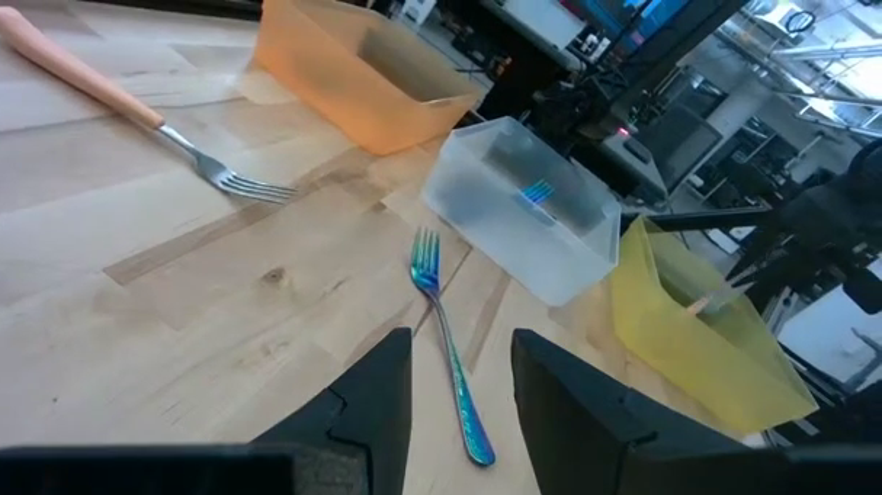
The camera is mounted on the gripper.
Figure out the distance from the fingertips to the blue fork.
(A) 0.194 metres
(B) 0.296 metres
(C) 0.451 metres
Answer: A
